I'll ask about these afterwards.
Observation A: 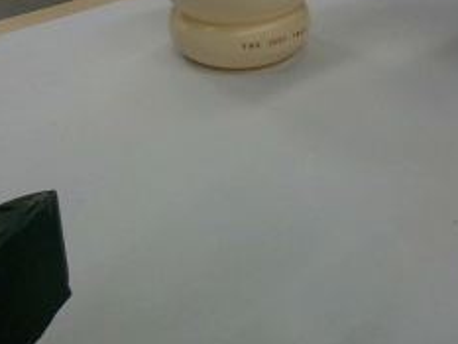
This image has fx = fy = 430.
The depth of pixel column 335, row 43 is 12.9 inches.
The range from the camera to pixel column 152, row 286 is 6.8 inches.
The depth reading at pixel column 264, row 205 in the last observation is 8.0 inches.
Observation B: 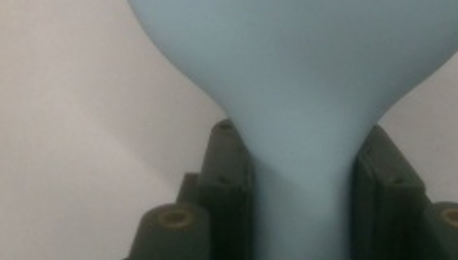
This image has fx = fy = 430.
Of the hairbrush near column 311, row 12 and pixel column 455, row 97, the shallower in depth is the hairbrush near column 311, row 12.
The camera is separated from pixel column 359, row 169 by 3.2 inches.
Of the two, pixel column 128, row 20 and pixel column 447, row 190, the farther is pixel column 128, row 20.
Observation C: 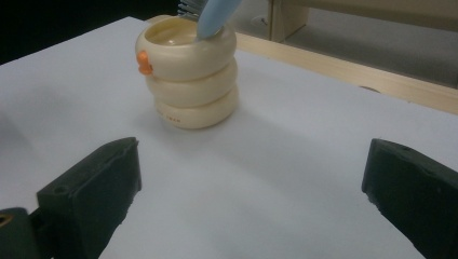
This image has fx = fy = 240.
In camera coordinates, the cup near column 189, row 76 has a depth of 8.8 inches.
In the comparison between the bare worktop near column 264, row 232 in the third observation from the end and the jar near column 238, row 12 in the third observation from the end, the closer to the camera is the bare worktop.
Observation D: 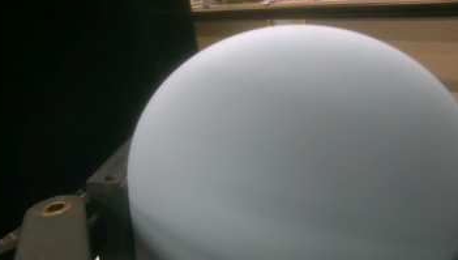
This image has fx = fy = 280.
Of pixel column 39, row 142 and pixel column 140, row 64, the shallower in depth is pixel column 39, row 142.
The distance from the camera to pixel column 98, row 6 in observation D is 47.3 inches.
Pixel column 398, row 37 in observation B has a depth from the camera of 2.9 inches.
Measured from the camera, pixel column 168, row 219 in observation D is 2.6 inches away.
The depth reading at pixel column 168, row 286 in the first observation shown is 6.7 inches.
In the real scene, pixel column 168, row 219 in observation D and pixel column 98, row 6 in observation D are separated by 53.9 inches, point to point.
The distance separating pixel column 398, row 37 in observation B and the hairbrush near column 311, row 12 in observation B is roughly 0.7 inches.
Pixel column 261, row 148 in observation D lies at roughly 2.4 inches from the camera.
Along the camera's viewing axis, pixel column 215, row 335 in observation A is 6.1 inches out.
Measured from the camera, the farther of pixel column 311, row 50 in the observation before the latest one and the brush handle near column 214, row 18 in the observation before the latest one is pixel column 311, row 50 in the observation before the latest one.
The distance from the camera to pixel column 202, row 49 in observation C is 8.5 inches.
